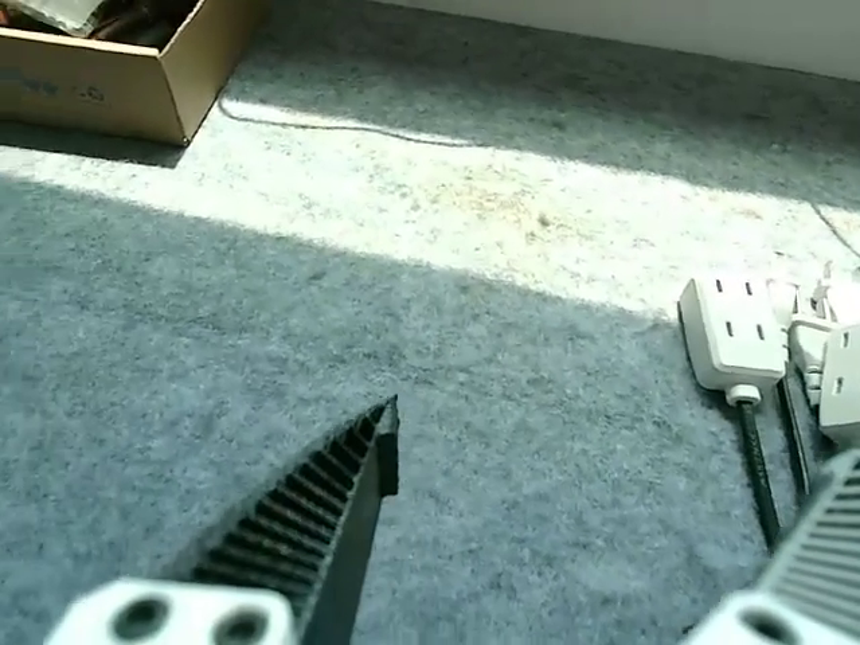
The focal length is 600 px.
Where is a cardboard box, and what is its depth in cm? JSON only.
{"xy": [141, 93], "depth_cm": 28.5}
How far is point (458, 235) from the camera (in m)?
0.28
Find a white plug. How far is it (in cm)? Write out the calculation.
Position in the image: (735, 339)
Endpoints: (721, 276), (749, 401)
Size in the image = √((749 − 721)² + (401 − 276)²) = 128 px
True size ≈ 5.3 cm
Depth = focal length × true size ÷ size in the image = 600 × 5.3 ÷ 128 = 24.8 cm
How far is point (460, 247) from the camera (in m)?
0.28
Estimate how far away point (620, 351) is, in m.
0.25
